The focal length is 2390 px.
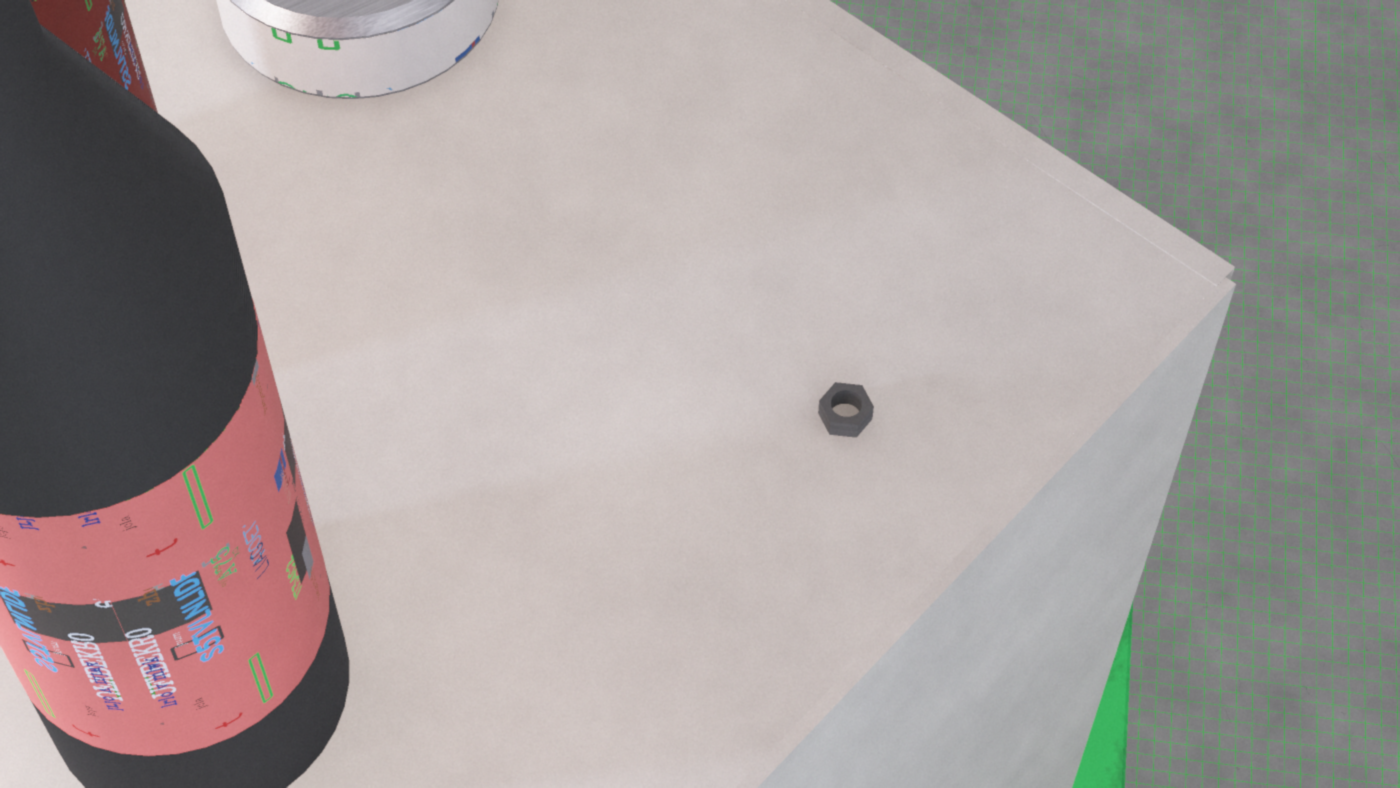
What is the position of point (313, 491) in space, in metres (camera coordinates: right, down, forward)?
(-0.103, 0.026, 0.636)

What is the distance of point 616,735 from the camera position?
598 mm

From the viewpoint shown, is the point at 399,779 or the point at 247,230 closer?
the point at 399,779

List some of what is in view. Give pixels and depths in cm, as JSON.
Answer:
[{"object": "nut", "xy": [845, 397], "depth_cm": 64.8}]

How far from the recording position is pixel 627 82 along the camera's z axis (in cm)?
71.2

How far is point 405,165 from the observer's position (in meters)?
0.695

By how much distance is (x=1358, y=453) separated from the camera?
2168mm

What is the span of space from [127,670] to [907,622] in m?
0.203

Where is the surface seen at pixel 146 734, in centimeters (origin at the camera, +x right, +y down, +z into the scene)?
(-12.5, 7.7, 54.2)

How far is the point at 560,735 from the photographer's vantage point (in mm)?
598

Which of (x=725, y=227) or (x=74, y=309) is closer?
(x=74, y=309)

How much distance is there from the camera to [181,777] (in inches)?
22.16

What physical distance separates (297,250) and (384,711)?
147mm

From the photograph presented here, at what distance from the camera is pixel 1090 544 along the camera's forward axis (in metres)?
0.725

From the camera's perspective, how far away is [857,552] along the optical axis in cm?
62.6

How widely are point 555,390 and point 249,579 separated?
0.158 meters

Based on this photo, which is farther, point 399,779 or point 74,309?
point 399,779

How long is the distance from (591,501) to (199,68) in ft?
0.630
